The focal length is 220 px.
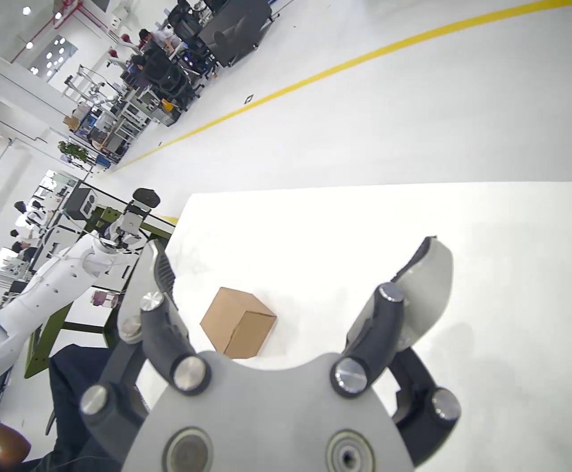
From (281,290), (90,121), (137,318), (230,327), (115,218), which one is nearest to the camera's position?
(137,318)

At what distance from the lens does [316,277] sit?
36.4cm

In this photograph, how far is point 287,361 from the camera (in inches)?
13.11

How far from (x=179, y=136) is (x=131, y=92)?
1430mm

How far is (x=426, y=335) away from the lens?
0.24 m

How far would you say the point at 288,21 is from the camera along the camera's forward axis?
9.581 ft

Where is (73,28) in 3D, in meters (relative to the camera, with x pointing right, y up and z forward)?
(-4.677, 4.347, 4.111)

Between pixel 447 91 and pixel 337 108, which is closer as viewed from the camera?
pixel 447 91

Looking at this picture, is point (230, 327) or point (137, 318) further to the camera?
point (230, 327)

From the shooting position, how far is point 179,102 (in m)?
3.45

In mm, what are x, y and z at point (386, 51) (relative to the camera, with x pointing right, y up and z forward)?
(761, 1225, 1440)

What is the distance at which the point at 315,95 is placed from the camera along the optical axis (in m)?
1.72

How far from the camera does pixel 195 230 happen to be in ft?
2.16

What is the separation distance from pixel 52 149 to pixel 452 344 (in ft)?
22.47

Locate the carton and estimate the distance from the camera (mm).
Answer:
[238,322], 325 mm

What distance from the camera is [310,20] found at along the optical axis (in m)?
2.50

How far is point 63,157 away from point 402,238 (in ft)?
21.89

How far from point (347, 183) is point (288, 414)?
121.6 centimetres
